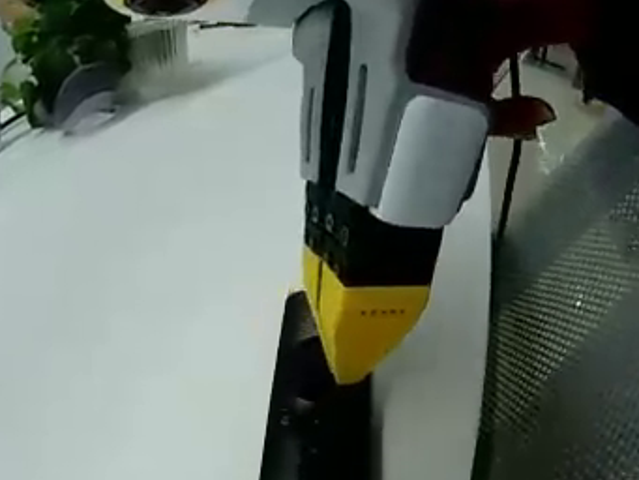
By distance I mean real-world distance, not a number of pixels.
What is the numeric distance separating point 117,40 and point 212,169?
33.9 cm

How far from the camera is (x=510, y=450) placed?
12.8 centimetres

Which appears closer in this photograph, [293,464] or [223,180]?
[293,464]

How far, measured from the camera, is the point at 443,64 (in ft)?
0.260

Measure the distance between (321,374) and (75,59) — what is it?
0.564 m

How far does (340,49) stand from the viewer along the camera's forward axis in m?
0.111

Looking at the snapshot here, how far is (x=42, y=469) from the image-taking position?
11.5 centimetres

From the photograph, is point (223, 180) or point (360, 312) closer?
point (360, 312)

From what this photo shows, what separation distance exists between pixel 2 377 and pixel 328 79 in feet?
0.674

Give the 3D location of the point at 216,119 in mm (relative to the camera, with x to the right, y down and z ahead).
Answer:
(-109, -138, 414)

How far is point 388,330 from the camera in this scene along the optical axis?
11.4 cm

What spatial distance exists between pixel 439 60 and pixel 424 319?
0.436ft

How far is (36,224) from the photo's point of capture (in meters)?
0.267

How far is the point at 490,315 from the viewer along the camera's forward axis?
7.58 inches

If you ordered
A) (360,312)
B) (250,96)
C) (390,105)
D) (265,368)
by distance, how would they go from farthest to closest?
(250,96) > (265,368) > (360,312) > (390,105)

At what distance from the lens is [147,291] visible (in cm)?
19.8

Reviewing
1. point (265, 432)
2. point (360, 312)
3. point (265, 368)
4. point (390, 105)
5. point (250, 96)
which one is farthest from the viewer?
point (250, 96)

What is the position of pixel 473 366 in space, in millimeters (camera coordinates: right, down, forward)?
(70, 54, 162)

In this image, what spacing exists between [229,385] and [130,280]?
97mm

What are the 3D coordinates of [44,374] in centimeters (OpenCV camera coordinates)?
(-13.8, 5.7, 15.4)

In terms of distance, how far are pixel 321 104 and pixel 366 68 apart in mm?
33

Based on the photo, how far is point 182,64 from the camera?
0.527 m

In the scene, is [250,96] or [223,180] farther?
[250,96]
